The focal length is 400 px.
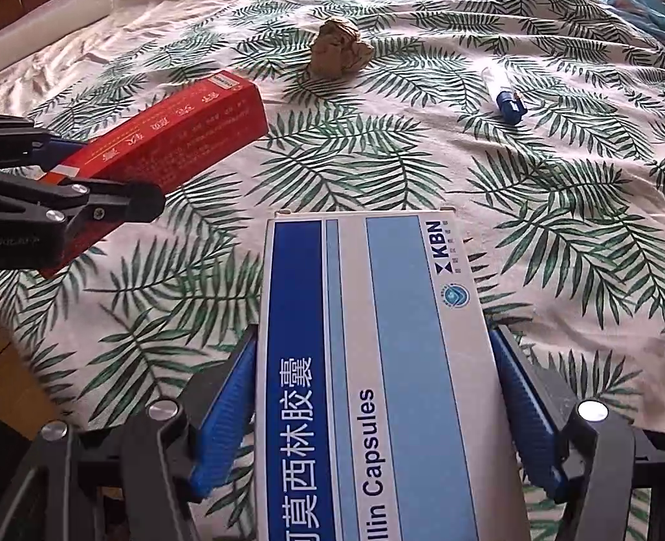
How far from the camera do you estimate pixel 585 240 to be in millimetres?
258

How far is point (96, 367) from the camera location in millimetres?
227

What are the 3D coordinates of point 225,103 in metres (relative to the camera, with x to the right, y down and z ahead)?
(-0.052, -0.077, 0.173)

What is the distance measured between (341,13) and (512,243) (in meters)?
0.592

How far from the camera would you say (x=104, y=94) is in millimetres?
486

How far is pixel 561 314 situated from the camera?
8.84 inches

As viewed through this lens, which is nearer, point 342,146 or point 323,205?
point 323,205

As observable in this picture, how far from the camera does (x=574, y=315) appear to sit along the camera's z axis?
22.3 centimetres

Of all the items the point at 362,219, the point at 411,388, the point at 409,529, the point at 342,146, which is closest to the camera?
the point at 409,529

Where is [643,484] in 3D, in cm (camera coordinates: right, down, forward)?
(6.7, 5.1, 5.9)

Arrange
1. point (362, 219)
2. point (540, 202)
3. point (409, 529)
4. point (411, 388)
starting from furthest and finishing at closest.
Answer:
point (540, 202), point (362, 219), point (411, 388), point (409, 529)

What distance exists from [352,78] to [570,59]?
1.212 ft

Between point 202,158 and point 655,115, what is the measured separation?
0.548 metres

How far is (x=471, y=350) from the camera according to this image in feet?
0.340

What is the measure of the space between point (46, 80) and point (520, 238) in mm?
890

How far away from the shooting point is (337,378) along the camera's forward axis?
0.332 feet

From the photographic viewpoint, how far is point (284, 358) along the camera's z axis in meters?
0.106

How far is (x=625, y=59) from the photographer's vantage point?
482 mm

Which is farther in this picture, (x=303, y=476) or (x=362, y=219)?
(x=362, y=219)

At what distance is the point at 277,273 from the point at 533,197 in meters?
0.257

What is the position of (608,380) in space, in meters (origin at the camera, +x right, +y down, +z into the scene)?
(0.163, 0.071, 0.192)

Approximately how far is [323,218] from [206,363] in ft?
0.459

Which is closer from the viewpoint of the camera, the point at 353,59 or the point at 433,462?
the point at 433,462
